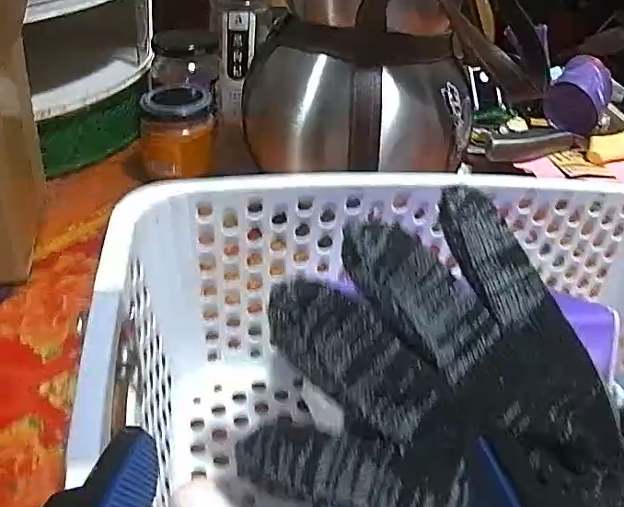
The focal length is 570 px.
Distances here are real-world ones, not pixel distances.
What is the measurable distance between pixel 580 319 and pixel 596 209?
100mm

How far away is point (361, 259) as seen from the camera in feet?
0.633

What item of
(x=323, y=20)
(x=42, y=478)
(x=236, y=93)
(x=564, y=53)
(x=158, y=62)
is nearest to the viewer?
(x=42, y=478)

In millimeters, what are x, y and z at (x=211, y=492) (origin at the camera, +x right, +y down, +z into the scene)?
(-46, 108, 240)

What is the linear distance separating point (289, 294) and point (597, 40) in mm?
952

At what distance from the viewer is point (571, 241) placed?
0.949 ft

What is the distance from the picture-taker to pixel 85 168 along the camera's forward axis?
0.485m

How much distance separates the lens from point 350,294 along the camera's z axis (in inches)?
7.53

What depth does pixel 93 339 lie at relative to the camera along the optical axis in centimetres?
17.1

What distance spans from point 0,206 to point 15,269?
2.21 inches

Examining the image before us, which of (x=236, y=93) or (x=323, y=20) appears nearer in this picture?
(x=323, y=20)

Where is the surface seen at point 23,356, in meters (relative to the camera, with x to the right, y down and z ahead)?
(-0.180, 0.062, 0.317)

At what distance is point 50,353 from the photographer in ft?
1.055

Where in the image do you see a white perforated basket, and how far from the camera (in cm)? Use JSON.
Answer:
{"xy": [383, 190], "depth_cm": 25.7}

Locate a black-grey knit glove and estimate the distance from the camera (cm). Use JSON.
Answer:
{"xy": [420, 369], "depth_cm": 18.3}

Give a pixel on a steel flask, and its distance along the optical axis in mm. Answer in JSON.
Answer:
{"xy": [364, 74], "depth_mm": 334}

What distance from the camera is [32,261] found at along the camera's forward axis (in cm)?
37.7

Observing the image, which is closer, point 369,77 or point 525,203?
point 525,203

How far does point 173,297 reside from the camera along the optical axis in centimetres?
25.8

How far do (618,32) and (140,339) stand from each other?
96.2 centimetres
